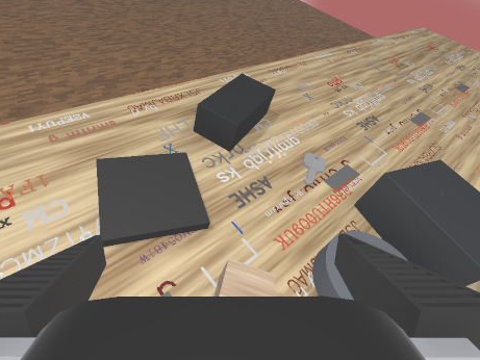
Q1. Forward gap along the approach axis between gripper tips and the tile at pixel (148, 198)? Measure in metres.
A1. Approx. 0.083 m.

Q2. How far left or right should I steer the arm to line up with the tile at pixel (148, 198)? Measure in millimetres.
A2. 50 mm left, more or less.

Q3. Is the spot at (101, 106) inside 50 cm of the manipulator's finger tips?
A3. Yep

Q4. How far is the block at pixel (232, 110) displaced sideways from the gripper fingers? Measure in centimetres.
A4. Roughly 1.3 cm right.

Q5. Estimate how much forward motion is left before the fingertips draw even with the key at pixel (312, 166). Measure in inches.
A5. Close to 6.1 in.

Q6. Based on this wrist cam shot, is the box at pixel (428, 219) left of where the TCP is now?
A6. Nope

